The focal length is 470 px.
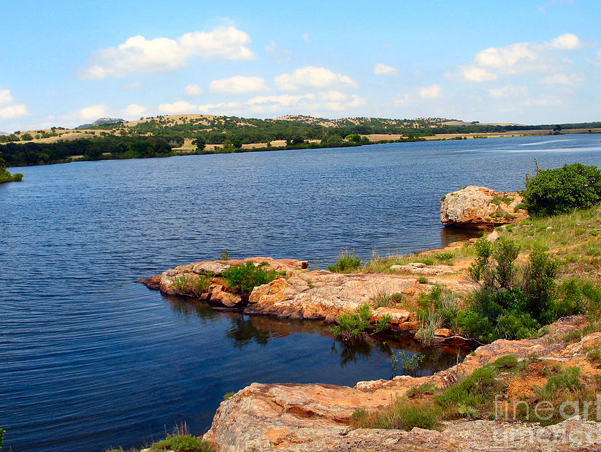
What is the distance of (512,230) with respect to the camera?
2218cm

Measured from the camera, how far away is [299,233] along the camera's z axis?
2830 cm

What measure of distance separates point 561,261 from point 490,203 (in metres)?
14.1

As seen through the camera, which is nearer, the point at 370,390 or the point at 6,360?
the point at 370,390

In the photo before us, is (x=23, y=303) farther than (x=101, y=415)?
Yes

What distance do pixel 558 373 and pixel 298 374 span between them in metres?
6.16

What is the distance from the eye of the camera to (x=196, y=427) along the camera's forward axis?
31.3ft

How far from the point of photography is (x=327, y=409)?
7856mm

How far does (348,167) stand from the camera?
74.7m

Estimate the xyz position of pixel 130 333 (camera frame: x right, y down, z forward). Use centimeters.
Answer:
(-544, 342, 1511)

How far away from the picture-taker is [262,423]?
24.3 ft

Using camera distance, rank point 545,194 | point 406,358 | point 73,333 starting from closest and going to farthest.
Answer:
point 406,358 → point 73,333 → point 545,194

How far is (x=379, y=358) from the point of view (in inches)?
502

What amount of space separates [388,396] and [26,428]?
7539 mm

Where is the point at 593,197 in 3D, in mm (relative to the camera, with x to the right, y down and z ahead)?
(14551, -1434, 23498)

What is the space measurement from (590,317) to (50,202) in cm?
4897

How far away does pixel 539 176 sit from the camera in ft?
82.9

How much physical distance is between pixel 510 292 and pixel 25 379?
42.4ft

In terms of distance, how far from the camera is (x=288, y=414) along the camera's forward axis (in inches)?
307

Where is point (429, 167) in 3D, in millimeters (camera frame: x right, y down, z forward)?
(19095, -8736, 70128)

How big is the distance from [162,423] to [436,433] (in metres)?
6.08

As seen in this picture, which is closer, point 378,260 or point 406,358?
point 406,358

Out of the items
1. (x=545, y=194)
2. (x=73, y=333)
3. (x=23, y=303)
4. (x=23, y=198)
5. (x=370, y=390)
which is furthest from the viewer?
(x=23, y=198)
